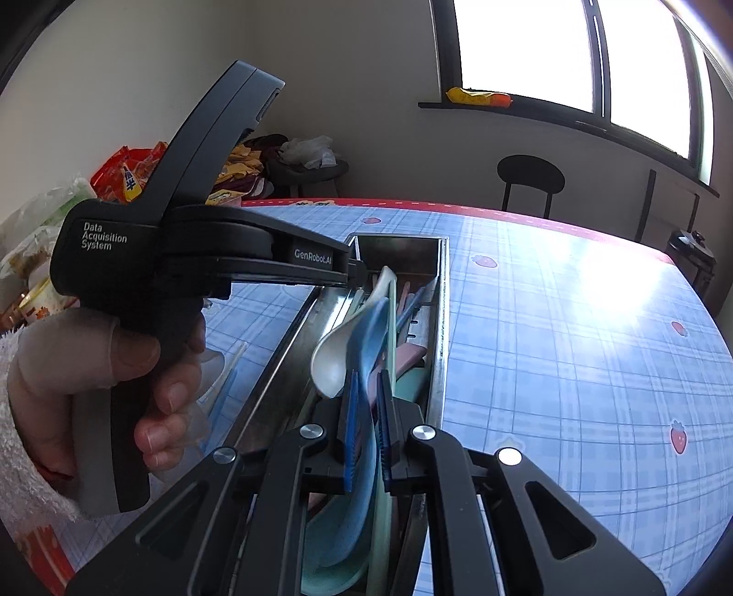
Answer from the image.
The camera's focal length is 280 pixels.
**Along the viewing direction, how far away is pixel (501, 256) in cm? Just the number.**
29.8

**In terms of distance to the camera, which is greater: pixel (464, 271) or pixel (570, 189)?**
pixel (570, 189)

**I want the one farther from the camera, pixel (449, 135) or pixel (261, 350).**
pixel (449, 135)

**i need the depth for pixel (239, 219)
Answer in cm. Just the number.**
7.7

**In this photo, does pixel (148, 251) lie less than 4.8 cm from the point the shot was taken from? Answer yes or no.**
no

